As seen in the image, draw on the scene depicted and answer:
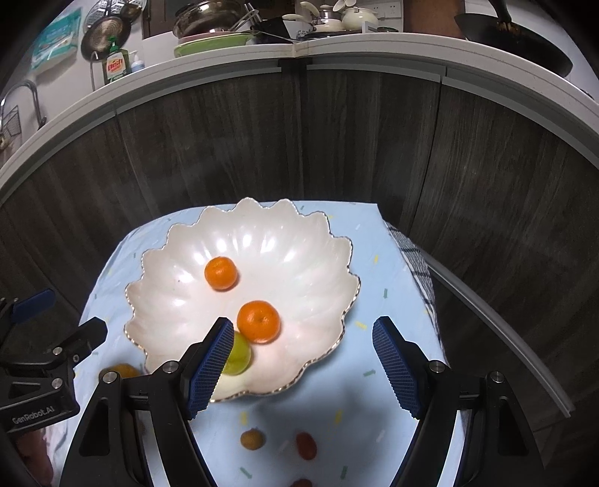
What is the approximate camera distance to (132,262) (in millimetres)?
345

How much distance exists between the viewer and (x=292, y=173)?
65.5 cm

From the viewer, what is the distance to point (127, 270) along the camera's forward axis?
331 millimetres

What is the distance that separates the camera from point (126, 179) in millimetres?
382

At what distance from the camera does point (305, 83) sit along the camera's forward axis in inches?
17.79

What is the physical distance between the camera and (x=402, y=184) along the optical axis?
0.385 metres

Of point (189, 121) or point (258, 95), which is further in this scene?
point (258, 95)

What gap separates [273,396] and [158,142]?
51.9cm

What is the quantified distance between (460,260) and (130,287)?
50.7 cm

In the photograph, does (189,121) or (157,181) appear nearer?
(189,121)

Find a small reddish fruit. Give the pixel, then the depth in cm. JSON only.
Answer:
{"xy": [306, 445], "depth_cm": 16.3}

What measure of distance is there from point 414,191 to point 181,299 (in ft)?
1.376

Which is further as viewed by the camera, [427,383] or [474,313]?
[474,313]

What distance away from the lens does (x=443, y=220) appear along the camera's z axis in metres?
0.340

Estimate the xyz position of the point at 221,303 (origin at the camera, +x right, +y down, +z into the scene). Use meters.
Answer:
(-0.107, 0.060, 0.286)

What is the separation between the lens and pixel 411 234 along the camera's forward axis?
420 millimetres

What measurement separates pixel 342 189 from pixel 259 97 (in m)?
0.313

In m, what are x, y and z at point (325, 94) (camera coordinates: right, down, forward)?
(0.050, -0.369, 0.424)
